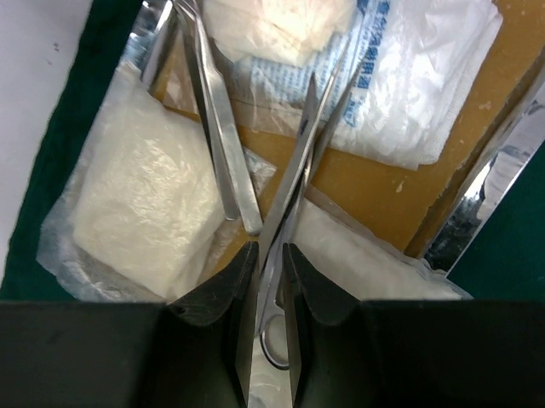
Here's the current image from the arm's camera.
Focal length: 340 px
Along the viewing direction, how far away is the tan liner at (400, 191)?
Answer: 0.155 m.
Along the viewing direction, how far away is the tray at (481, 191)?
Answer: 0.138 m.
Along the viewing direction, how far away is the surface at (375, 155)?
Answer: 0.143 m.
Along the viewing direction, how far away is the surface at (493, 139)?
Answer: 0.140 m.
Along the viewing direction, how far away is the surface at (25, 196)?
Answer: 0.221 m.
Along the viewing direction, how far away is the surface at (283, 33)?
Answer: 0.145 m.
